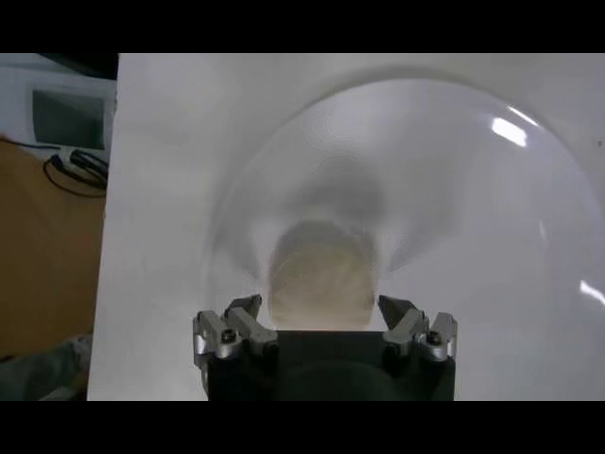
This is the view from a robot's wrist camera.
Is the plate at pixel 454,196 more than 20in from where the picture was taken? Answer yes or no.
No
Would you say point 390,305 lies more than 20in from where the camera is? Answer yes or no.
No
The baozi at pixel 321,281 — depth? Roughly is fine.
10in
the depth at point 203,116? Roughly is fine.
10in
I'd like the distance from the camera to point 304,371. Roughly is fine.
5in
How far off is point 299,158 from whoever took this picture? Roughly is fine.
9in
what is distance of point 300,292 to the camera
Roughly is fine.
10in
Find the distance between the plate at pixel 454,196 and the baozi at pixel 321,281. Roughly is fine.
5in
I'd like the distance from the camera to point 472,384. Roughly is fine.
10in
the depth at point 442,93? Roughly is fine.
9in
